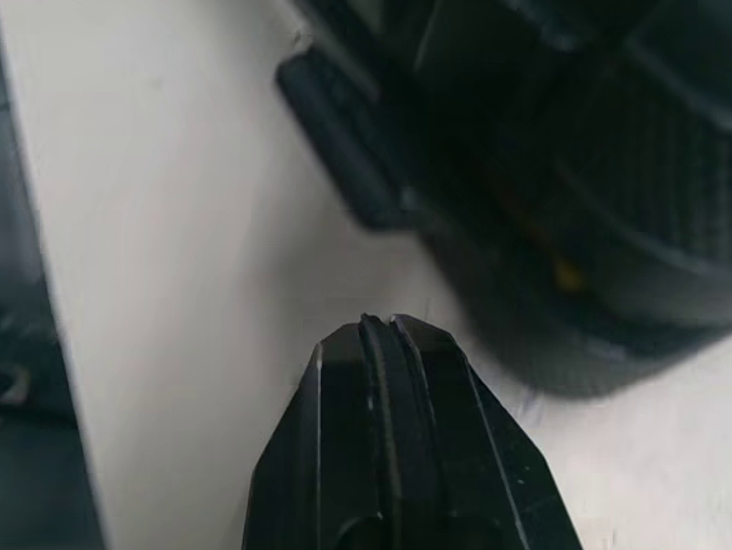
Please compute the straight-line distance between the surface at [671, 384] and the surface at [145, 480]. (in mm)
94 millimeters

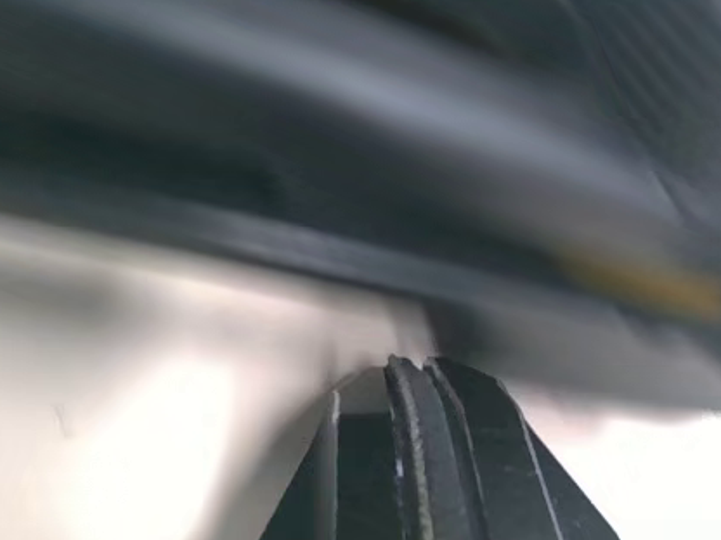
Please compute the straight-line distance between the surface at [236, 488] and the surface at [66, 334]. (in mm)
28 millimeters

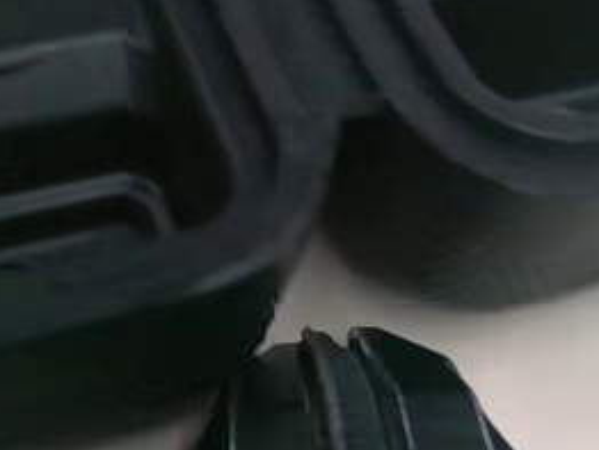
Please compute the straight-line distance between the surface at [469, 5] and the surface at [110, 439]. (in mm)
67 millimeters

